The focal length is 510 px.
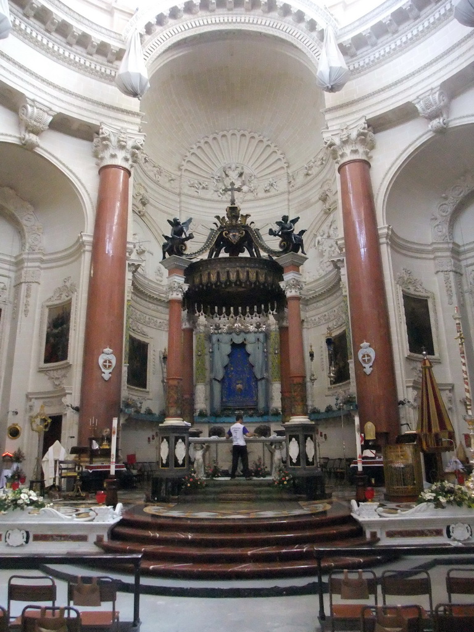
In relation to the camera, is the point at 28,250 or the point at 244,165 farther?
the point at 244,165

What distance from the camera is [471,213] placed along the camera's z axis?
1644 centimetres

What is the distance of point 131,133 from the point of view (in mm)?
16219

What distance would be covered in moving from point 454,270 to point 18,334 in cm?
1385

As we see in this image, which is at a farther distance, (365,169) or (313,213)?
(313,213)

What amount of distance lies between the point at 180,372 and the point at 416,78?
1107 cm

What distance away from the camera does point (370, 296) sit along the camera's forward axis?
1409 centimetres

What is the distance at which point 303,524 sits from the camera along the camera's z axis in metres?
7.46

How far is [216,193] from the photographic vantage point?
71.3ft

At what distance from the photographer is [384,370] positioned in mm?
13531

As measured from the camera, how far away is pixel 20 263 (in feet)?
54.7

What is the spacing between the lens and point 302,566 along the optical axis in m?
6.11

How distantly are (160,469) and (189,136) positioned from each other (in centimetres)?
1527

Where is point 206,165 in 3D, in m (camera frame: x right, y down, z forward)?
(-1.30, -6.40, 21.80)

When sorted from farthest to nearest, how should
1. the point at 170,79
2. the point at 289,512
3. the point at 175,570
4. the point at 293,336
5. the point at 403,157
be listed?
the point at 170,79 > the point at 403,157 > the point at 293,336 > the point at 289,512 > the point at 175,570

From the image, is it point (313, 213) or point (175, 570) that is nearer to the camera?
point (175, 570)

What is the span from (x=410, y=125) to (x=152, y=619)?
49.3 feet

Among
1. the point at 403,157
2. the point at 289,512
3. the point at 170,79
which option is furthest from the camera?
the point at 170,79

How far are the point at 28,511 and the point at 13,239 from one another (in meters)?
11.8

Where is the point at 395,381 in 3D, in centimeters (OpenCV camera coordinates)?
(423, 174, 1370)

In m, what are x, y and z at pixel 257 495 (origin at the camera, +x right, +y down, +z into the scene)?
(0.39, 3.49, 9.93)

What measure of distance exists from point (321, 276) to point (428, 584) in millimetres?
14934

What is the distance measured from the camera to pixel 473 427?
276 inches
